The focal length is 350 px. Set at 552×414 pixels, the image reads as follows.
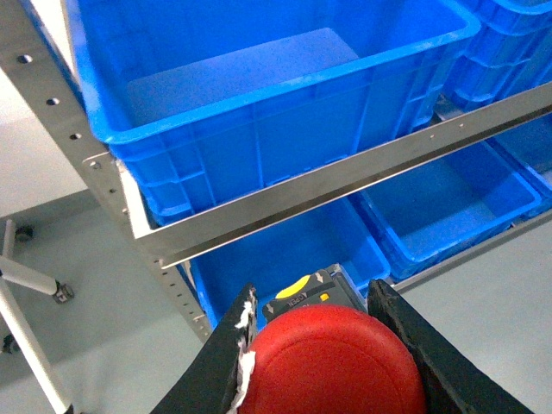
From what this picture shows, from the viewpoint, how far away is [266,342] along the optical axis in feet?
0.232

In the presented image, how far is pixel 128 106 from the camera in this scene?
19.93 inches

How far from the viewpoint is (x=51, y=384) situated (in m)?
0.870

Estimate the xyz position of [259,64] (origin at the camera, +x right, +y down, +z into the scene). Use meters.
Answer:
(-0.042, -0.267, 0.613)

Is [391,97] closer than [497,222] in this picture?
Yes

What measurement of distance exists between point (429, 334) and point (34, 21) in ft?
1.442

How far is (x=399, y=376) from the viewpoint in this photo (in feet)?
0.217

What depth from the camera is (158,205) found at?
1.334 feet

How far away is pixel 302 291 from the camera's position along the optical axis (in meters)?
0.109

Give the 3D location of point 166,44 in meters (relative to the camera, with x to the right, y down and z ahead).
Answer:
(-0.191, -0.281, 0.569)

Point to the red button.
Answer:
(332, 366)

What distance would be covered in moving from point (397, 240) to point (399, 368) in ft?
2.677

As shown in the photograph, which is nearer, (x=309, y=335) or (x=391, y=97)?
(x=309, y=335)

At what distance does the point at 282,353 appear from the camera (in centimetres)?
6.8

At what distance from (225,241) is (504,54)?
453 mm

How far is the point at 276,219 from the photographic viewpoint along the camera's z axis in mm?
520

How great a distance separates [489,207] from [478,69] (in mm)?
696

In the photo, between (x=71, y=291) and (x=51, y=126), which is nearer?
(x=51, y=126)
